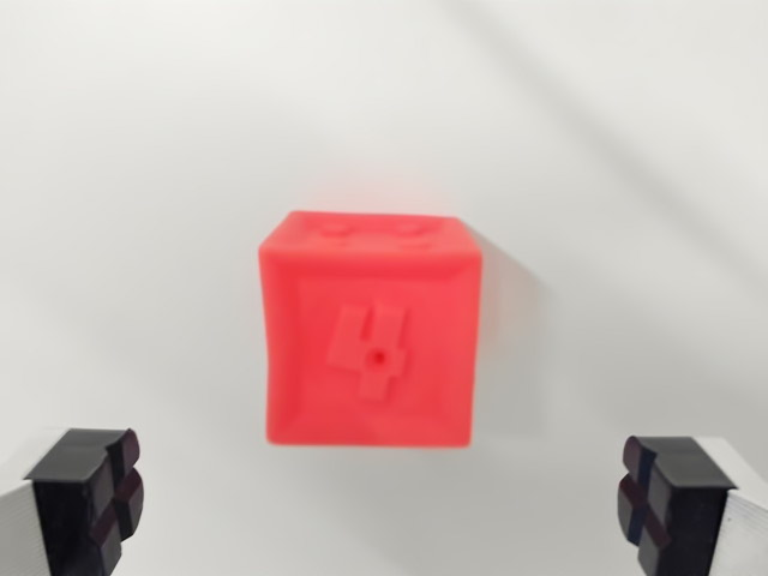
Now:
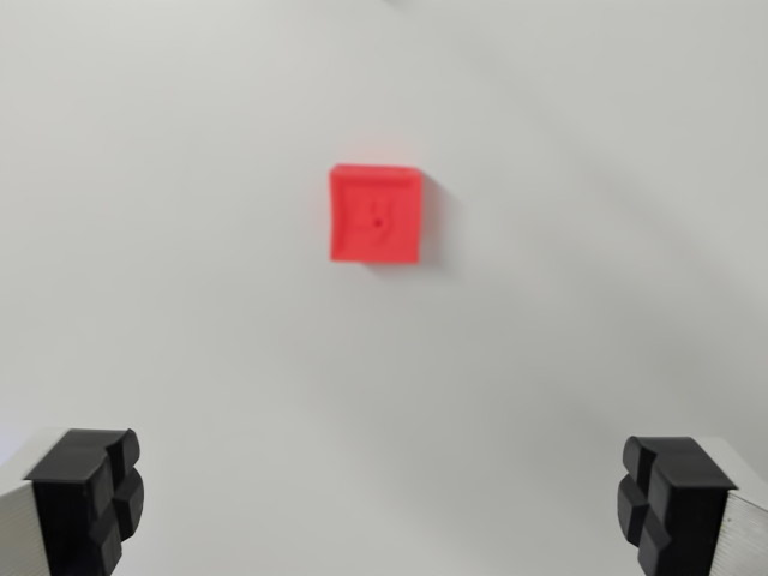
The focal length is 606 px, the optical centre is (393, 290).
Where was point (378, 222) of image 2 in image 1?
[378, 358]
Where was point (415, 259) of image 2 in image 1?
[465, 439]
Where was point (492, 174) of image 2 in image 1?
[616, 232]
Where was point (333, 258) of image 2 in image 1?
[271, 439]
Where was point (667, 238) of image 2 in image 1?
out of view
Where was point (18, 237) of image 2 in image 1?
out of view
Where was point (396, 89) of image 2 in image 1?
[417, 51]
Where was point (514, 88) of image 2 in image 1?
[674, 48]
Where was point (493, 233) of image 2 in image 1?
[612, 348]
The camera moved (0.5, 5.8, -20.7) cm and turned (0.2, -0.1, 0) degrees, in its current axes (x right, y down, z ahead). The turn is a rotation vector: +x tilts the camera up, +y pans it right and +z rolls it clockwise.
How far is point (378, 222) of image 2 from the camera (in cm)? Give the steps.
Same point in image 1: (378, 358)
Lens distortion: small
With the camera's turn undone = (378, 358) rotated by (-0.2, 0.1, 0) degrees = (379, 360)
Disparity in y = 360 − 222 = 138 px
Pixels from centre = 360 − 290 = 70 px
Depth = (focal length × move down − pixels from centre × move ahead) ÷ disparity = (606 × 5.8 − 70 × (-20.7)) ÷ 138 = (3514.8 − (-1449)) ÷ 138 = 4963.8 ÷ 138 = 36.0 cm
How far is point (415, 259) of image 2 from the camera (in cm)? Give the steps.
Same point in image 1: (465, 439)
Lens distortion: small
With the camera's turn undone = (465, 439) rotated by (-0.2, 0.1, 0) degrees = (466, 441)
Disparity in y = 441 − 259 = 182 px
Pixels from centre = 441 − 290 = 151 px
Depth = (focal length × move down − pixels from centre × move ahead) ÷ disparity = (606 × 5.8 − 151 × (-20.7)) ÷ 182 = (3514.8 − (-3125.7)) ÷ 182 = 6640.5 ÷ 182 = 36.5 cm
